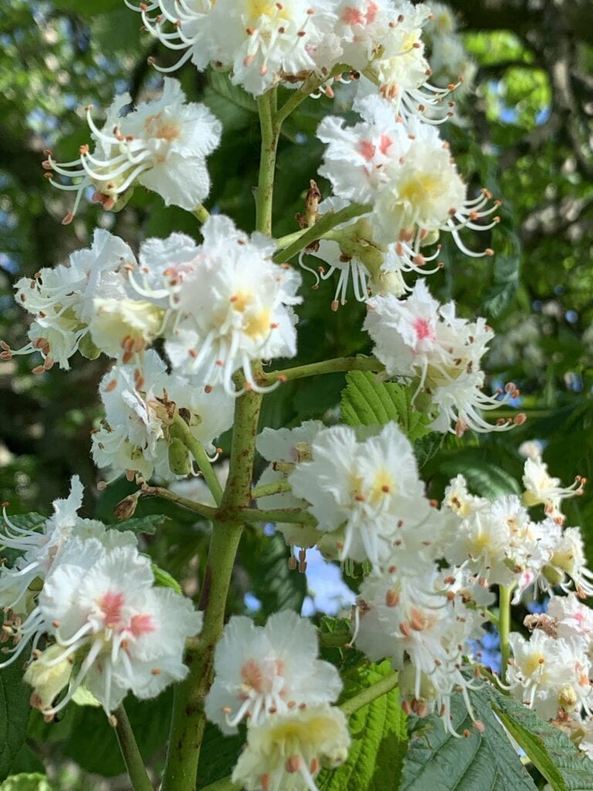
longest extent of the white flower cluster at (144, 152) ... 3.7 centimetres
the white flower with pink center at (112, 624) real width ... 3.1 centimetres
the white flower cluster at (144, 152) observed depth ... 27.2 centimetres
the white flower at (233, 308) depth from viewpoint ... 24.6 centimetres
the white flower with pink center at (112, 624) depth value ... 24.8 centimetres
